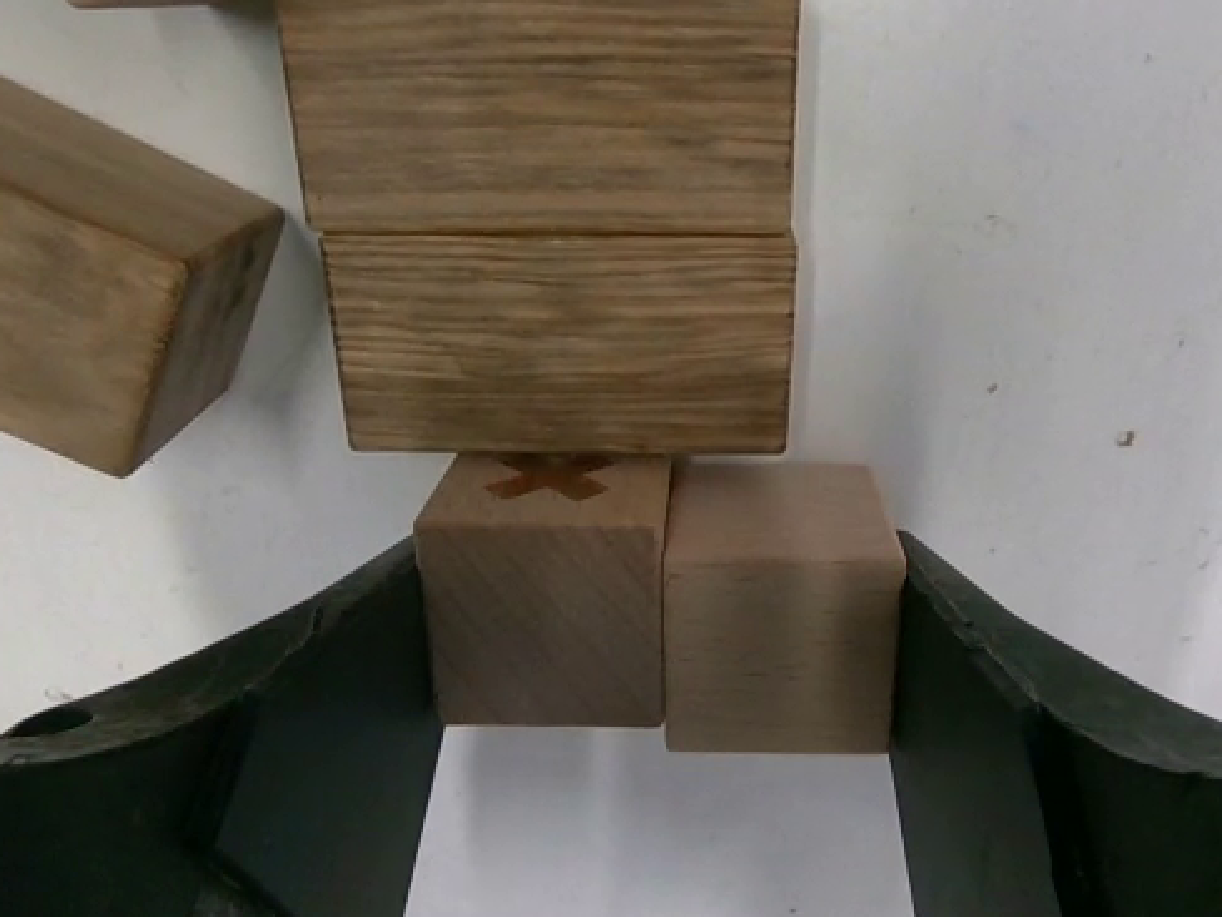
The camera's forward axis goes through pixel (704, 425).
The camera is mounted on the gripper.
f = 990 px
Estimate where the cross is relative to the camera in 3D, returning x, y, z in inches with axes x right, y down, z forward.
-0.7, 0.3, 5.2
